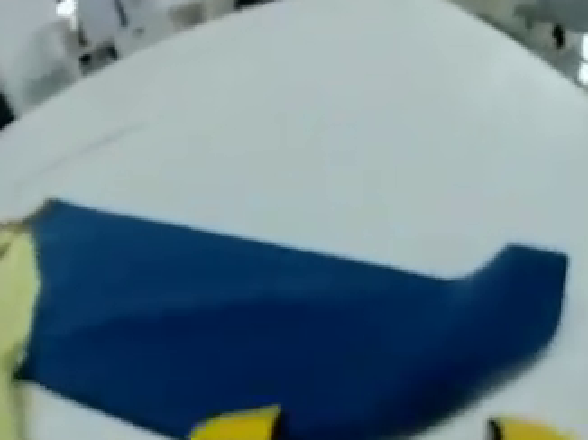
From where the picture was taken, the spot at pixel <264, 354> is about 16 centimetres away.
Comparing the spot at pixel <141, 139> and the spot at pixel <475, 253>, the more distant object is the spot at pixel <141, 139>.
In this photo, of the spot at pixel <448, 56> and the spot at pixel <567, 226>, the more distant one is the spot at pixel <448, 56>.
